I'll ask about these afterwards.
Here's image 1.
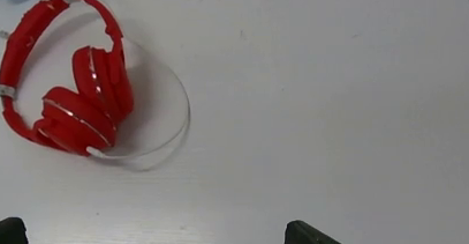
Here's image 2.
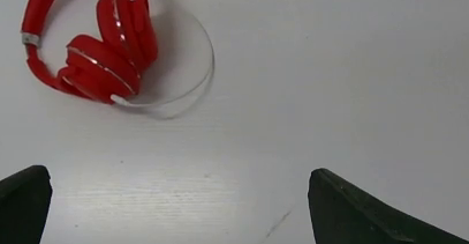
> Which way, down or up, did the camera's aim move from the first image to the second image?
Down
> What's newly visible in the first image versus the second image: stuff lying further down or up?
Up
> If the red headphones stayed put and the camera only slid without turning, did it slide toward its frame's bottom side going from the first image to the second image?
Yes
